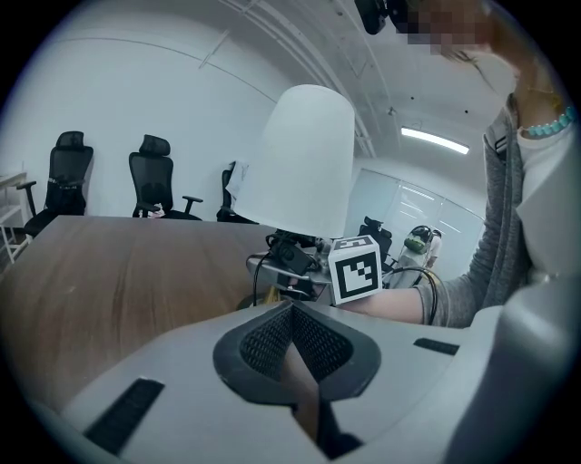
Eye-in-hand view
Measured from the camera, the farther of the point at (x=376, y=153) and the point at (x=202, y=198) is the point at (x=376, y=153).
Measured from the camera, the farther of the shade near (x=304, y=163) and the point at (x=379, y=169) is the point at (x=379, y=169).
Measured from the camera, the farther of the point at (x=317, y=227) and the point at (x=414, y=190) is the point at (x=414, y=190).
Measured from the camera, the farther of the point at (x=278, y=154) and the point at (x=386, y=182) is the point at (x=386, y=182).
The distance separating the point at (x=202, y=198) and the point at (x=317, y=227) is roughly 1.8m.
